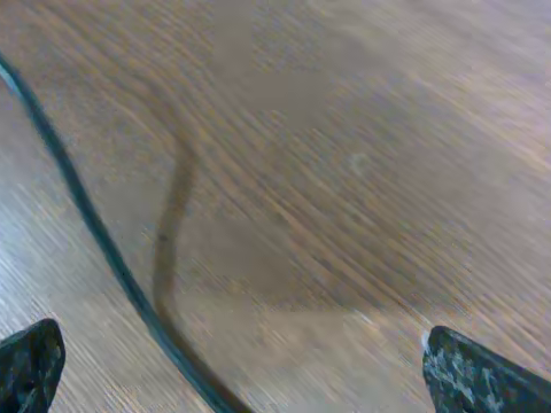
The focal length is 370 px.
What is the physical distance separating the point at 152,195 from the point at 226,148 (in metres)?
0.040

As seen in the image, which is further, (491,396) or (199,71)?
(199,71)

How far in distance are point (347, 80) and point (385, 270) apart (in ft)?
0.298

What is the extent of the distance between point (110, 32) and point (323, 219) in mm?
144

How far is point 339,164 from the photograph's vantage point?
0.169 meters

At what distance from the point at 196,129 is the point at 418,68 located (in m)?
0.111

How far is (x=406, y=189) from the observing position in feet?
0.548

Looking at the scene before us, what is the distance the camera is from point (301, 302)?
151 mm

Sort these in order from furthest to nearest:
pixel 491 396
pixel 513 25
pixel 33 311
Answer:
pixel 513 25 > pixel 33 311 > pixel 491 396

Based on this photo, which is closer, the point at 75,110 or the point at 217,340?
the point at 217,340

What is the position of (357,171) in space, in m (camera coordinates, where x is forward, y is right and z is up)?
(0.168, 0.036, 0.016)

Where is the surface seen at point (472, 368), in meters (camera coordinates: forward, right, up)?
(0.079, 0.040, -0.033)

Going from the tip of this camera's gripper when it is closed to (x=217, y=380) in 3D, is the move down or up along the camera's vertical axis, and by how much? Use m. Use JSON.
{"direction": "down", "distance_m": 0.032}

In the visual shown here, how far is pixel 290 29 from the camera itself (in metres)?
0.189

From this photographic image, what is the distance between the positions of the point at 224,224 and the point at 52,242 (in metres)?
0.074

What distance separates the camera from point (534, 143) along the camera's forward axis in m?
0.176

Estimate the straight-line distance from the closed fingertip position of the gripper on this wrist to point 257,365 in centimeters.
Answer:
5.6

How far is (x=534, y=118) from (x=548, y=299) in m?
0.082

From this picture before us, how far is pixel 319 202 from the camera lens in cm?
16.4

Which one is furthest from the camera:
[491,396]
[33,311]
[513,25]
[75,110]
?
[513,25]

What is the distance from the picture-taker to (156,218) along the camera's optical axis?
158 millimetres

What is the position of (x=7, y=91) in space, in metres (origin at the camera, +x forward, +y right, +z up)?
(0.173, -0.132, 0.057)

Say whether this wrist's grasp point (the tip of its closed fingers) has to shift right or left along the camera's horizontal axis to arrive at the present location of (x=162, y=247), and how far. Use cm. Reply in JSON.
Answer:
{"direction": "left", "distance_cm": 4.1}

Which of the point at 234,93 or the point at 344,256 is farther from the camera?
the point at 234,93

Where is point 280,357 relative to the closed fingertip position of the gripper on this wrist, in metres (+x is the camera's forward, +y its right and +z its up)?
(0.050, 0.009, -0.024)

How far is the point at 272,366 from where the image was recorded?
0.143 metres

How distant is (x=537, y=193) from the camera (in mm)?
169
